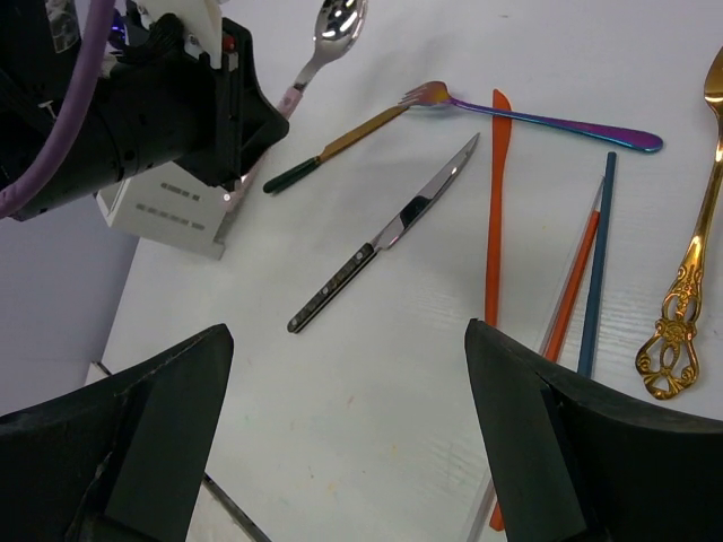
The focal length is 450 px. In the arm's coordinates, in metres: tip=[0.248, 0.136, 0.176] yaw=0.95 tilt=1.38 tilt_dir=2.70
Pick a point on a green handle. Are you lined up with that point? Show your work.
Green handle: pixel (293, 174)
Spot straight below the gripper: (539, 389)
Offset right in the picture ≈ -0.213 m
Offset up in the picture ≈ 0.250 m
Picture right, in the arm's axes = (cos(yaw), sin(yaw)) = (cos(0.95), sin(0.95)) = (0.582, 0.813)
Picture up, in the arm's axes = (-sin(yaw), cos(yaw)) = (-0.813, 0.582)
Move = offset right * picture right + offset up * picture up = -0.213 * (0.582, 0.813) + 0.250 * (-0.813, 0.582) = (-0.327, -0.028) m
New position = tip + move = (0.248, 0.136) + (-0.327, -0.028) = (-0.079, 0.108) m
Distance to move = sqrt((-0.327)^2 + (-0.028)^2) = 0.328 m
Lined up (within 0.02 m)? 0.328 >= 0.02, so no
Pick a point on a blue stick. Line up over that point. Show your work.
Blue stick: pixel (597, 260)
Spot straight below the gripper: (539, 389)
Offset right in the picture ≈ 0.046 m
Offset up in the picture ≈ 0.063 m
Picture right, in the arm's axes = (cos(yaw), sin(yaw)) = (cos(0.95), sin(0.95)) = (0.582, 0.813)
Picture up, in the arm's axes = (-sin(yaw), cos(yaw)) = (-0.813, 0.582)
Move = offset right * picture right + offset up * picture up = 0.046 * (0.582, 0.813) + 0.063 * (-0.813, 0.582) = (-0.024, 0.074) m
New position = tip + move = (0.248, 0.136) + (-0.024, 0.074) = (0.224, 0.210) m
Distance to move = sqrt((-0.024)^2 + 0.074^2) = 0.078 m
Already lined up (within 0.02 m)? 0.078 >= 0.02, so no
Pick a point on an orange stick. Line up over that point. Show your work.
Orange stick: pixel (495, 203)
Spot straight below the gripper: (539, 389)
Offset right in the picture ≈ -0.005 m
Offset up in the picture ≈ 0.122 m
Picture right, in the arm's axes = (cos(yaw), sin(yaw)) = (cos(0.95), sin(0.95)) = (0.582, 0.813)
Picture up, in the arm's axes = (-sin(yaw), cos(yaw)) = (-0.813, 0.582)
Move = offset right * picture right + offset up * picture up = -0.005 * (0.582, 0.813) + 0.122 * (-0.813, 0.582) = (-0.102, 0.067) m
New position = tip + move = (0.248, 0.136) + (-0.102, 0.067) = (0.146, 0.203) m
Distance to move = sqrt((-0.102)^2 + 0.067^2) = 0.122 m
Already lined up (within 0.02 m)? 0.122 >= 0.02, so no
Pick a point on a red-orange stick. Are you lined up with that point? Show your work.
Red-orange stick: pixel (574, 282)
Spot straight below the gripper: (539, 389)
Offset right in the picture ≈ 0.031 m
Offset up in the picture ≈ 0.054 m
Picture right, in the arm's axes = (cos(yaw), sin(yaw)) = (cos(0.95), sin(0.95)) = (0.582, 0.813)
Picture up, in the arm's axes = (-sin(yaw), cos(yaw)) = (-0.813, 0.582)
Move = offset right * picture right + offset up * picture up = 0.031 * (0.582, 0.813) + 0.054 * (-0.813, 0.582) = (-0.026, 0.057) m
New position = tip + move = (0.248, 0.136) + (-0.026, 0.057) = (0.222, 0.193) m
Distance to move = sqrt((-0.026)^2 + 0.057^2) = 0.063 m
Lined up (within 0.02 m)? 0.063 >= 0.02, so no
